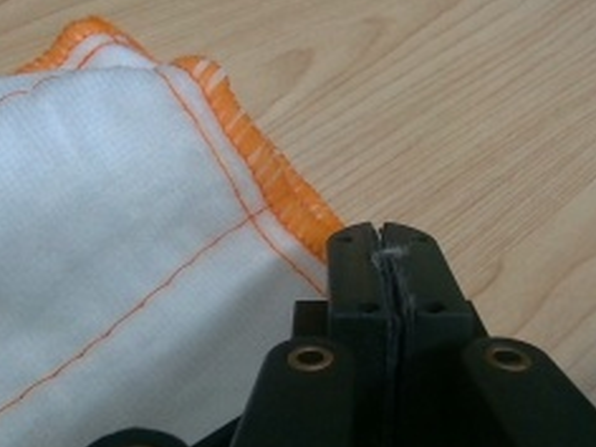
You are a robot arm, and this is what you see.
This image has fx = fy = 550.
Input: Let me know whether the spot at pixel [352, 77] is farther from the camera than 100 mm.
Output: Yes.
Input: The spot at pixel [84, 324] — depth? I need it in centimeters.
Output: 12.9 cm, roughly.
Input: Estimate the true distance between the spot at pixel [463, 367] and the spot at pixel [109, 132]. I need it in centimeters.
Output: approx 12.2 cm
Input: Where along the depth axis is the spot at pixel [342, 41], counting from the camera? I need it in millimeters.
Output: I'd estimate 195 mm.
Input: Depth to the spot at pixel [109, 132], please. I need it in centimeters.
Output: 15.6 cm from the camera.
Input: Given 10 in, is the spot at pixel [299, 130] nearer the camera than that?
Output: Yes.
